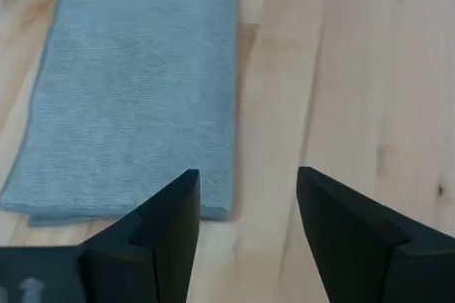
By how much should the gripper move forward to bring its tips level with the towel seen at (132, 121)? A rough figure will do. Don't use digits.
Twelve centimetres
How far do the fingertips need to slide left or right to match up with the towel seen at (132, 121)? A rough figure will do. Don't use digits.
Left seven centimetres
